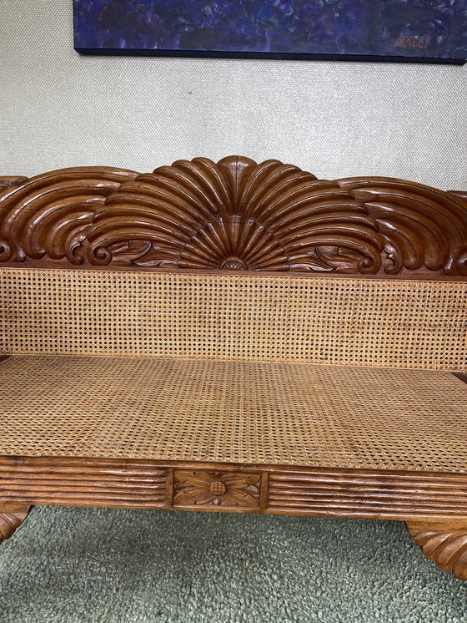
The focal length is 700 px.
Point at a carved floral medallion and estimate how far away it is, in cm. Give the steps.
Pixel: (216, 488)
Edges: (173, 487), (259, 490)
Size in the image = √((259 − 173)² + (490 − 487)²) = 86 px
Physical size ≈ 17.0 cm
Depth = focal length × physical size ÷ size in the image = 700 × 17.0 ÷ 86 = 138.4 cm
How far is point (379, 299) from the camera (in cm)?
183.7
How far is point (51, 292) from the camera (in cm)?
184.5
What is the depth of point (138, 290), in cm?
184.8
